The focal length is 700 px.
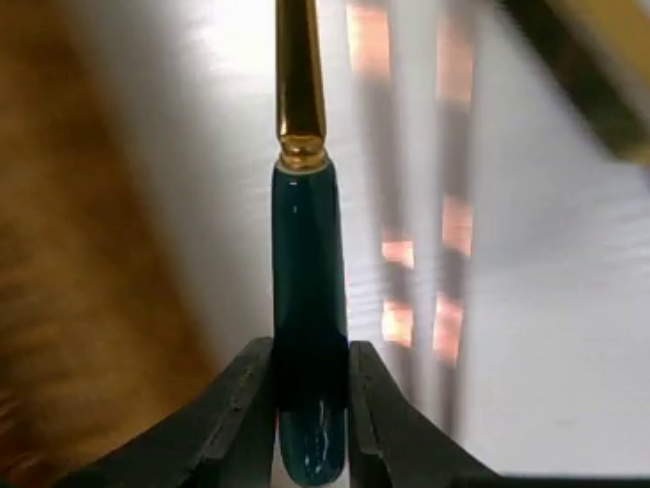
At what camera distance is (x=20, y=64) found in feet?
0.653

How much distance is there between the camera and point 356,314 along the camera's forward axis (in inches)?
9.77

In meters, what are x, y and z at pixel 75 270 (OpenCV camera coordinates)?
(-0.070, 0.008, 0.197)

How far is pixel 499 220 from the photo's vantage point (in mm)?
225

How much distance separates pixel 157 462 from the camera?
0.081 meters

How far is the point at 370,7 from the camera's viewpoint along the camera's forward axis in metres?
0.205

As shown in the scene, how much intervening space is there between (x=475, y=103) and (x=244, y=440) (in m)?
0.148

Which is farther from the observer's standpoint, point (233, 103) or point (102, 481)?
point (233, 103)

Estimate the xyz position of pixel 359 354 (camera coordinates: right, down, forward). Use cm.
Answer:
(0.6, 2.0, 12.9)

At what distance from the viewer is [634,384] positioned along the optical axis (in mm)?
242

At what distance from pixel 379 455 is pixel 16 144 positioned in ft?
0.481

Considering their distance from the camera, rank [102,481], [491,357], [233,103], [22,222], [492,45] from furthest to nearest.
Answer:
[491,357], [233,103], [492,45], [22,222], [102,481]

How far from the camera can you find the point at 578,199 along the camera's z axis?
218 millimetres

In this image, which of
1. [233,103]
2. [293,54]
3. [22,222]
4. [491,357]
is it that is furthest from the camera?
[491,357]

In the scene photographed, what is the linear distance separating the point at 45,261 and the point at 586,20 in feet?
0.535

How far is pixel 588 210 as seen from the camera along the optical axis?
219mm

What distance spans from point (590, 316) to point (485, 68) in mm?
92

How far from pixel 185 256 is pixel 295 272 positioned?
133 mm

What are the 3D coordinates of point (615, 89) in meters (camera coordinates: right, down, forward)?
(0.084, -0.045, 0.200)

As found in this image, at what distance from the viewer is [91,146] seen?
0.226 m

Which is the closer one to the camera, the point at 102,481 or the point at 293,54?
the point at 102,481

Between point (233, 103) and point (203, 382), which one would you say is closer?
point (233, 103)

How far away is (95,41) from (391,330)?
138mm
